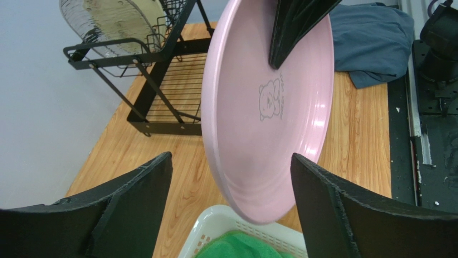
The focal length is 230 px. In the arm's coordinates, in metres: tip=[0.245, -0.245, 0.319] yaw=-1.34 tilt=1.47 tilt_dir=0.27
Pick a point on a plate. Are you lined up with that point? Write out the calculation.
Plate: at (268, 107)
Going straight down, the gripper lands at: (231, 160)
Offset right in the image ~ 0.024 m
Offset up in the image ~ 0.061 m
Image right, in the arm's axes = (cos(yaw), sin(yaw)) = (cos(-1.34), sin(-1.34)) = (0.229, -0.973)
Image up, in the arm's axes = (-sin(yaw), cos(yaw)) = (0.973, 0.229)
Move = offset right * image right + offset up * image up = 0.024 * (0.229, -0.973) + 0.061 * (0.973, 0.229) = (0.065, -0.009) m
Goal = tip + move = (0.245, -0.245) + (0.065, -0.009) = (0.310, -0.254) m
Length of the move = sqrt(0.065**2 + (-0.009)**2) = 0.066 m
Lined up (within 0.02 m)? 0.066 >= 0.02, so no
